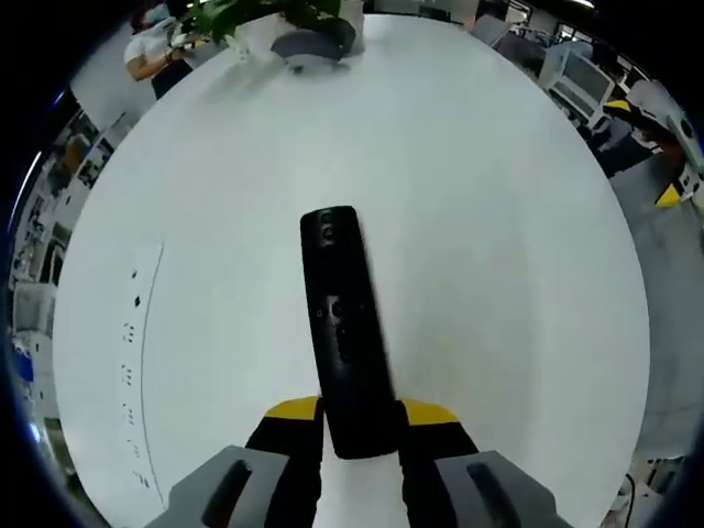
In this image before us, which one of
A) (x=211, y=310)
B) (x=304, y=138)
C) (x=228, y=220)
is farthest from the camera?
(x=304, y=138)

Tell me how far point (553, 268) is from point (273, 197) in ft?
0.794

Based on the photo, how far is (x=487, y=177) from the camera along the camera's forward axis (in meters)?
0.173

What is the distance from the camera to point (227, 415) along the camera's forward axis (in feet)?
0.406

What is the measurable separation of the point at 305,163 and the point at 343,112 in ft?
0.289

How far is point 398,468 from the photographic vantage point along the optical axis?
11.3 centimetres

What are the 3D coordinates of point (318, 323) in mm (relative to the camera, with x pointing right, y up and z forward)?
(-23, -21, 116)

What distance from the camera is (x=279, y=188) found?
173mm

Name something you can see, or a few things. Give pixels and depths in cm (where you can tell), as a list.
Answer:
- round white table (495,220): 16.0 cm
- person (154,50)
- long black remote control (340,330): 11.2 cm

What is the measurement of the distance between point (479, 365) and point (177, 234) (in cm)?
27.4

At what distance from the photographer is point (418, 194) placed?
16.7 centimetres

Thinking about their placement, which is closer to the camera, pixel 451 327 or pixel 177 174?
pixel 451 327

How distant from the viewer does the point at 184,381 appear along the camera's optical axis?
12.9 centimetres

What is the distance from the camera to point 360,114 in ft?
0.656

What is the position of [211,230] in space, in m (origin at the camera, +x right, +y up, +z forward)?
(-0.130, 0.045, 0.164)

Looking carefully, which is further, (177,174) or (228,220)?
(177,174)

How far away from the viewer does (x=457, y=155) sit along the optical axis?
7.10 inches

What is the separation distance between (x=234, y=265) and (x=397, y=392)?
0.470ft
